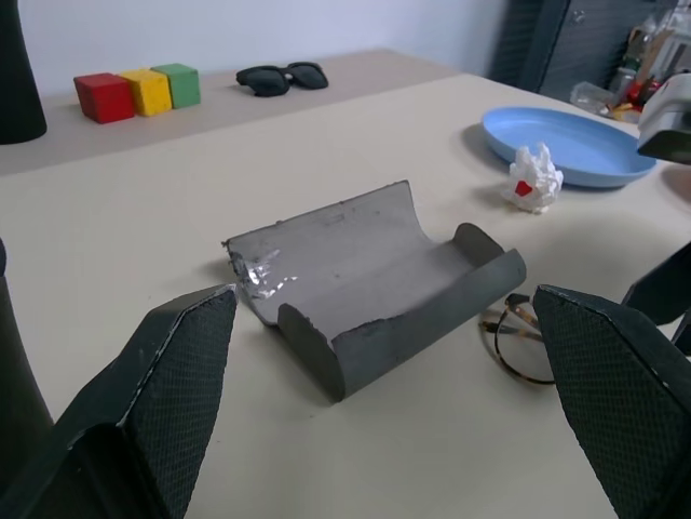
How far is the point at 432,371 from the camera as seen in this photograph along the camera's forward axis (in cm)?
22.8

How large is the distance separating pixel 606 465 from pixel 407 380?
0.497 feet

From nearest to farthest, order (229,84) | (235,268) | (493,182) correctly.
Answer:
1. (235,268)
2. (493,182)
3. (229,84)

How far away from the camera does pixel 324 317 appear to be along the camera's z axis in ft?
0.822

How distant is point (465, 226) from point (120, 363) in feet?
0.909

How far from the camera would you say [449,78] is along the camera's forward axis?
0.744 meters

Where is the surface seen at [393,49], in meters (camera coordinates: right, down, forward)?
(0.101, -0.446, 0.888)

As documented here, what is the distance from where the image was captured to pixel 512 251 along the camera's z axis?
0.268 metres

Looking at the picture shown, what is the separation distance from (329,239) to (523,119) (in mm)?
402

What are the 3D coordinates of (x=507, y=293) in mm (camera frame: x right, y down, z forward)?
(106, 20, 277)

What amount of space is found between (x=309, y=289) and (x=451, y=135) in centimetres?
33.8

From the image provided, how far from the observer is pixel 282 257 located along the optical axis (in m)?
0.281

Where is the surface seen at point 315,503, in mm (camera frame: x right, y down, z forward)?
(-12, 95, 168)

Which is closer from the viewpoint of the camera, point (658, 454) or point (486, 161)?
point (658, 454)

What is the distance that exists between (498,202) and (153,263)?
29.4cm

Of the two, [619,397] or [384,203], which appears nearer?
[619,397]

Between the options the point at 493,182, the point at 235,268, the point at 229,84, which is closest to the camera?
the point at 235,268

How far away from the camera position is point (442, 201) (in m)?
0.381

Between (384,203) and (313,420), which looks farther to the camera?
(384,203)

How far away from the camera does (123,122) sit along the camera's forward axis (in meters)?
0.462

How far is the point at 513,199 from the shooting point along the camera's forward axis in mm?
387

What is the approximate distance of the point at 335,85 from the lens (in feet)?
2.119

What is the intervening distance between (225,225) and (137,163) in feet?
0.461
